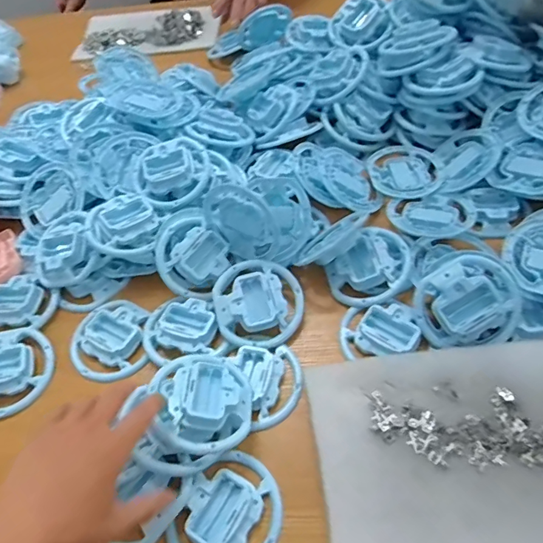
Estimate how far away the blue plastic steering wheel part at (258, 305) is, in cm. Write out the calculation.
Edges: (212, 303), (304, 303)
Real size ~ 10.4 cm
Apparent size = 304 - 212 = 92 px
Focal length ~ 440 px
Distance = focal length * real size / apparent size = 440 * 10.4 / 92 = 49.7 cm
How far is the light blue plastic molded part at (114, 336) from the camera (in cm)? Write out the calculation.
Edges: (110, 301), (110, 382)
Real size ~ 9.3 cm
Apparent size = 382 - 301 = 81 px
Distance = focal length * real size / apparent size = 440 * 9.3 / 81 = 50.5 cm
